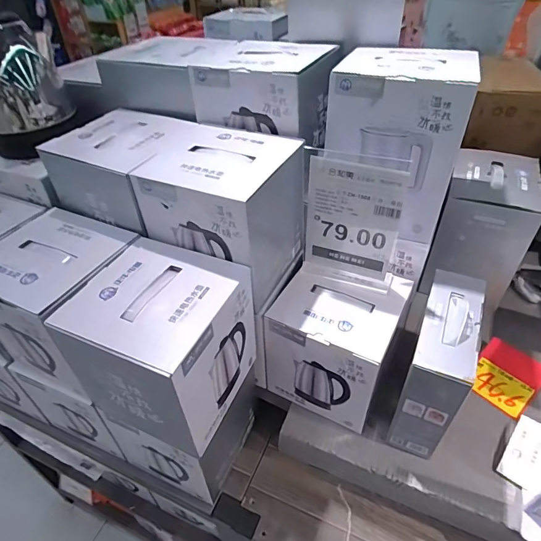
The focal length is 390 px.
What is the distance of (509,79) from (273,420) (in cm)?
87.0

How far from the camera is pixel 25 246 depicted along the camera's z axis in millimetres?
573

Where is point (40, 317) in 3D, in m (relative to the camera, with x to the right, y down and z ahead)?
(-0.281, 0.058, 0.474)

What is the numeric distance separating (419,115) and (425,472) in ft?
1.780

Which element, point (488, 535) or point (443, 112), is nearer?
point (443, 112)

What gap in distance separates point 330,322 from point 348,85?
33.9 cm

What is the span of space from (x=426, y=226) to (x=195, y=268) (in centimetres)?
36.8

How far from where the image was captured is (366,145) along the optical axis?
22.90 inches

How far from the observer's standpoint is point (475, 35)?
100.7 centimetres

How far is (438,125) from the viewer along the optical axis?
52.7 centimetres

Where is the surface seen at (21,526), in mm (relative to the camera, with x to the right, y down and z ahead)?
(-874, 897, 1362)

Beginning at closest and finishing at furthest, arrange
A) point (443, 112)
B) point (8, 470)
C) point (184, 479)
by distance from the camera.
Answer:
1. point (443, 112)
2. point (184, 479)
3. point (8, 470)

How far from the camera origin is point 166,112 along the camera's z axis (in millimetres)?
726

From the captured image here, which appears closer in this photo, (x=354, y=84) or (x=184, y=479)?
(x=354, y=84)

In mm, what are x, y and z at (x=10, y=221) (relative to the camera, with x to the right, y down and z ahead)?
(-421, -79, 629)

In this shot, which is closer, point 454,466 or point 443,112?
point 443,112

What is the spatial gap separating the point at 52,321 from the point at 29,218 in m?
0.257

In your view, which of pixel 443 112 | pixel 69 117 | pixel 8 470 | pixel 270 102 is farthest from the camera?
pixel 8 470

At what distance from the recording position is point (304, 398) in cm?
67.1

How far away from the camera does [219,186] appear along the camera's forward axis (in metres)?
0.492

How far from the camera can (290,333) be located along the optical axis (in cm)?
59.3

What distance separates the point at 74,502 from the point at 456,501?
131.7 centimetres

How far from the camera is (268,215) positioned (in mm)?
534
